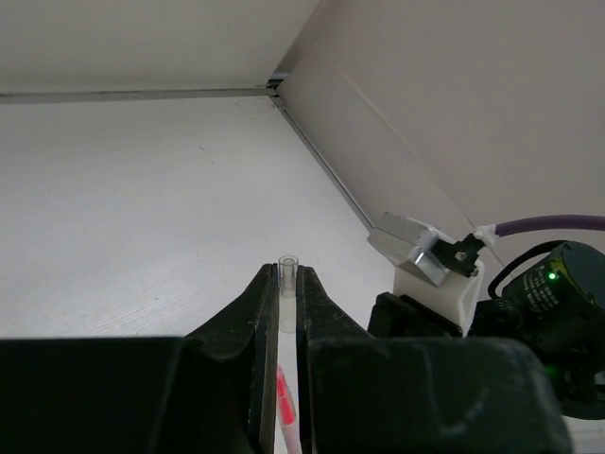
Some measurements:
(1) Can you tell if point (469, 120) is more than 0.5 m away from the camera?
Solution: yes
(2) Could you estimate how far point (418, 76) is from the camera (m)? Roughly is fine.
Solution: 0.73 m
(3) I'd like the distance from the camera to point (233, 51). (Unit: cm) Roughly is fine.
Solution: 71 cm
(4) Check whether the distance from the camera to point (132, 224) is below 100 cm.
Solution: yes
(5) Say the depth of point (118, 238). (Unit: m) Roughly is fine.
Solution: 0.48 m
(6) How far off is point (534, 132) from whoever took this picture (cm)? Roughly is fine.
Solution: 64 cm
